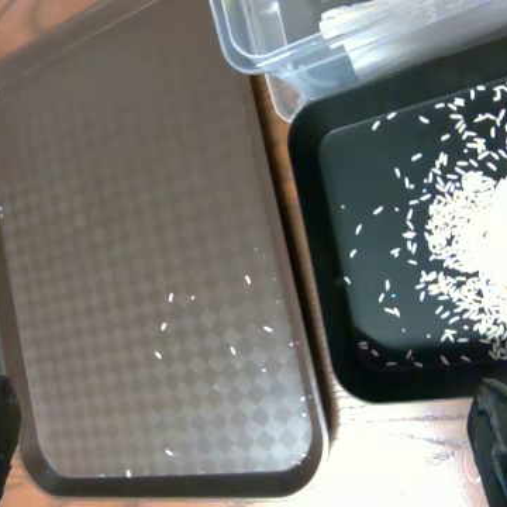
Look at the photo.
I want to know how far the black tray at (347, 155) is from the camera. Roughly is fine.
Answer: The black tray at (347, 155) sits about 0.31 meters away.
Please give the horizontal and the vertical move that line up the jaws with the black tray at (347, 155). Roughly is fine.
Answer: The offset is 0.07 meters right and 0.00 meters up.
Sideways distance, fingertips to the brown tray at (127, 216)? Roughly is fine.
Answer: 0.10 meters left, approximately.
how far ahead of the gripper tips is the brown tray at (127, 216) along its axis
Roughly is fine.
Answer: 0.29 meters or so.
